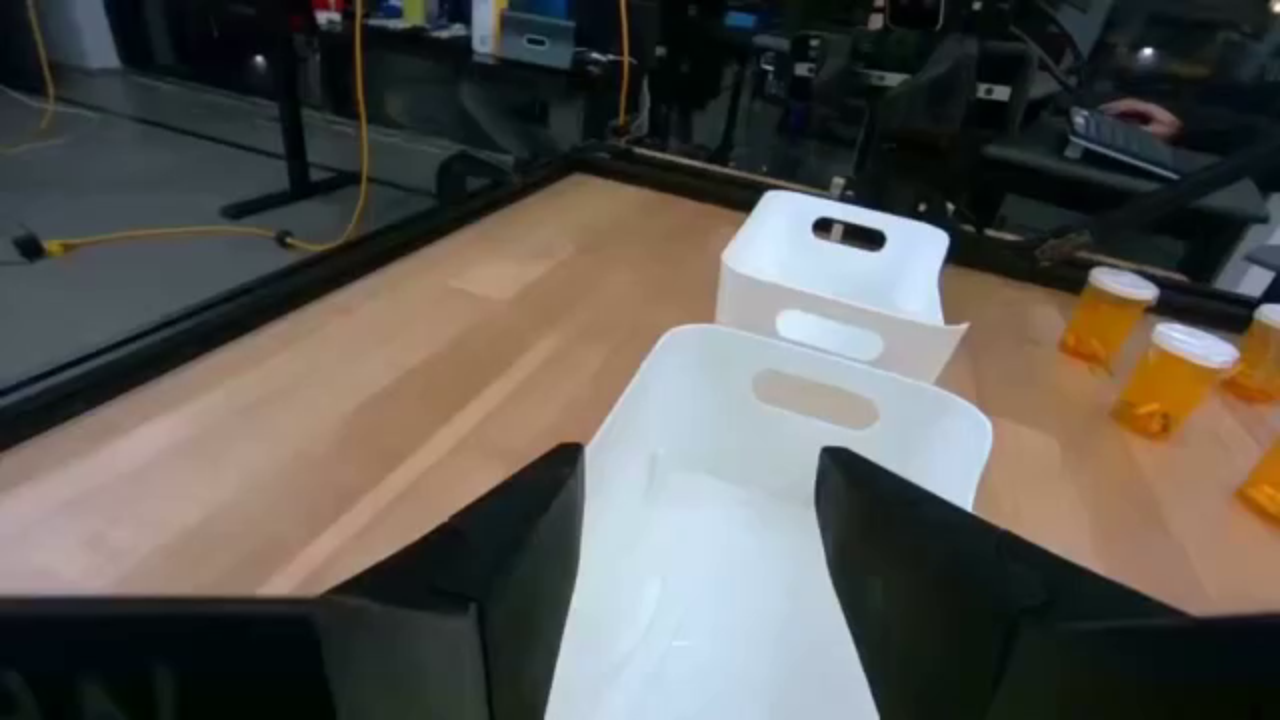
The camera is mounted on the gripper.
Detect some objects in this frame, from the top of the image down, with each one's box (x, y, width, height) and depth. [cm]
1. computer keyboard: [1066, 108, 116, 72], 104.6 cm
2. white plastic bin: [716, 190, 252, 192], 50.5 cm
3. white plastic bin: [546, 326, 446, 394], 26.7 cm

